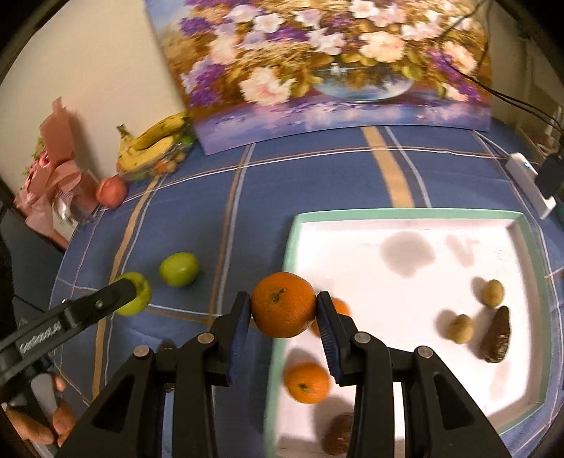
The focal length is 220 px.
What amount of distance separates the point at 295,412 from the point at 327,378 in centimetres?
4.9

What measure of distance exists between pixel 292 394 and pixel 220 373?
10.1cm

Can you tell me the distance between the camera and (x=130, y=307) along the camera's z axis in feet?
0.455

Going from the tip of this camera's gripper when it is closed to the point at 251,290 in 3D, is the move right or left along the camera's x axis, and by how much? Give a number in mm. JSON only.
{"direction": "left", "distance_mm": 31}

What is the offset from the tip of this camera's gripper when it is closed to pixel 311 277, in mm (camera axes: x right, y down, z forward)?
(28, -3, 75)

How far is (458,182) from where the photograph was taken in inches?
8.05

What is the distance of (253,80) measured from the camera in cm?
27.0

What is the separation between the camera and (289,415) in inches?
5.57

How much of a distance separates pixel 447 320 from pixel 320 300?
14.1 centimetres

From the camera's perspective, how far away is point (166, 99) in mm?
351

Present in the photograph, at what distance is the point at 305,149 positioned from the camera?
306 mm

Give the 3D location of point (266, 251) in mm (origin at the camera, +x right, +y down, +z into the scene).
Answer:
(-16, 10, 233)

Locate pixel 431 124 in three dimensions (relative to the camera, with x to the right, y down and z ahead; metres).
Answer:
(0.266, -0.207, 0.271)

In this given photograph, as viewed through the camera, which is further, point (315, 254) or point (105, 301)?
point (315, 254)

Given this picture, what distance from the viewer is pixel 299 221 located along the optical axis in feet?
0.684

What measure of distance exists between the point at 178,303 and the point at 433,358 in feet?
0.819

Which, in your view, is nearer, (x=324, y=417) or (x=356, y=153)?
(x=324, y=417)

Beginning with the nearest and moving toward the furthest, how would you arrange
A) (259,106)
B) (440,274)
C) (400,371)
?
(400,371) < (440,274) < (259,106)

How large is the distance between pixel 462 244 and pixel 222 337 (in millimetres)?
239

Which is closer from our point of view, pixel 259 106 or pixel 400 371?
pixel 400 371

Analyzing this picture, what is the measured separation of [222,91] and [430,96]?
35.1cm

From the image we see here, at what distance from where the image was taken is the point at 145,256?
284mm

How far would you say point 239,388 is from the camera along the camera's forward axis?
16.5 cm

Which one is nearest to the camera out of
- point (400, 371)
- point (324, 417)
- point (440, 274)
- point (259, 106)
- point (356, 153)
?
point (400, 371)

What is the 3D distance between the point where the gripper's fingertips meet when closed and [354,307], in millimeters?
83

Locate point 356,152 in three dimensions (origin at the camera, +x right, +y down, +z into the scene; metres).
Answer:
(0.106, -0.126, 0.273)

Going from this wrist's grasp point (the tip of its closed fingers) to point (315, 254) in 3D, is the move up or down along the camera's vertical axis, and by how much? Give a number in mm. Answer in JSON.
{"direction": "up", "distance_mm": 24}
